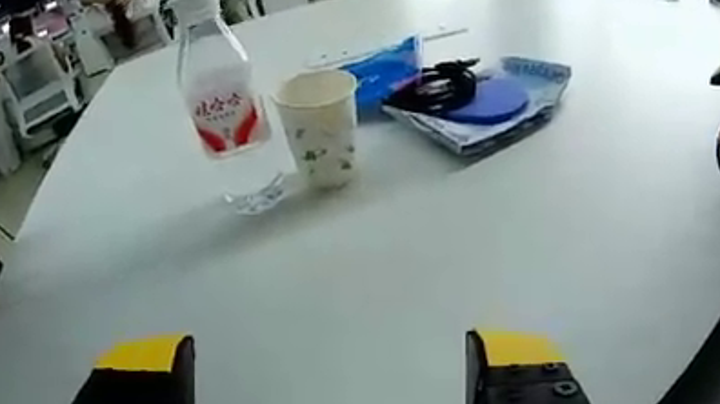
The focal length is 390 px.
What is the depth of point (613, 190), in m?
0.24
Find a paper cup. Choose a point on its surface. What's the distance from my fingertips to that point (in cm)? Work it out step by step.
Where the fingertips would meet: at (322, 316), depth ~ 12.4 cm
Paper cup: at (308, 121), depth ~ 27.9 cm
Ahead = object depth - fingertip depth = 27.9 - 12.4 = 15.5 cm
Right of the fingertips ~ -1.3 cm
Down from the fingertips ~ -8.5 cm
Distance = sqrt(ahead**2 + right**2 + down**2) = sqrt(15.5**2 + (-1.3)**2 + (-8.5)**2) = 17.7 cm
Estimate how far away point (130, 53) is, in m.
2.14
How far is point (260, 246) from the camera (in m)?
0.28
